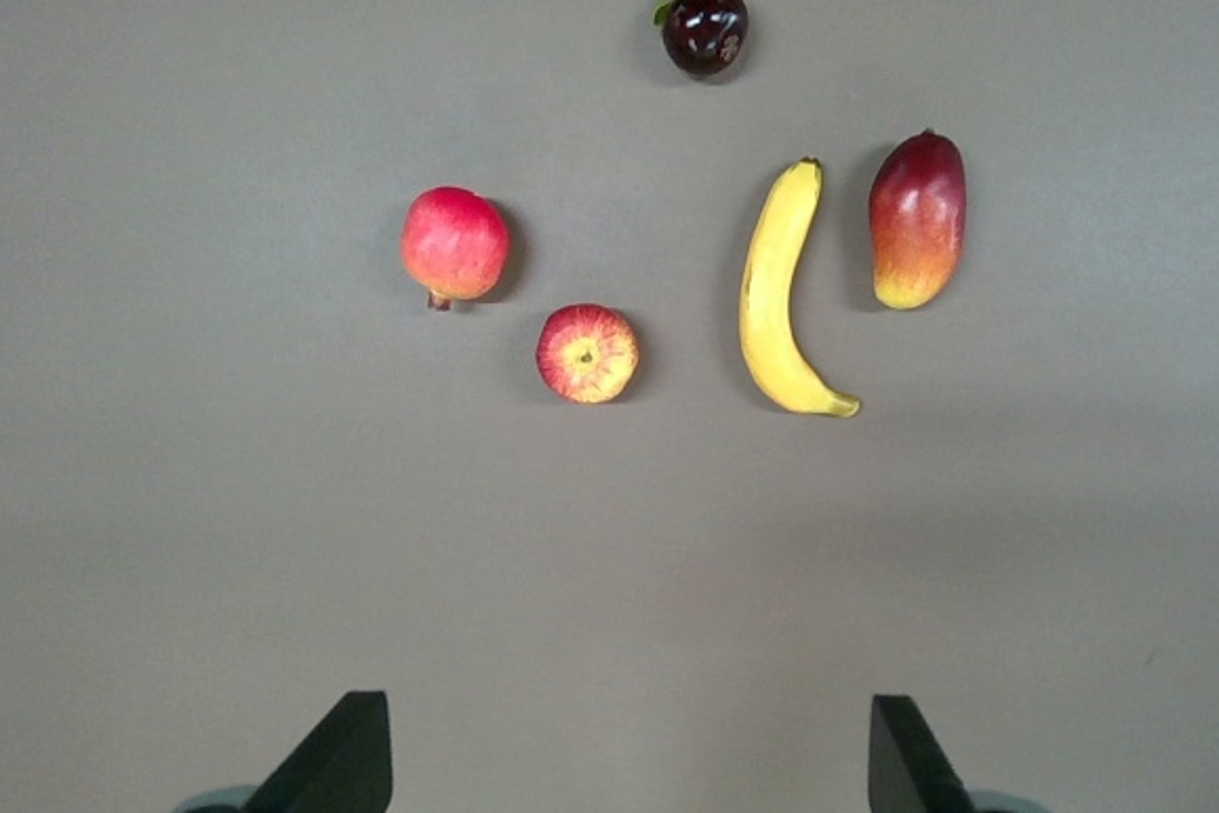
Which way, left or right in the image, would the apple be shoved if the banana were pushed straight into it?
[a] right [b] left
b
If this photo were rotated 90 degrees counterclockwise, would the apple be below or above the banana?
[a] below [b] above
a
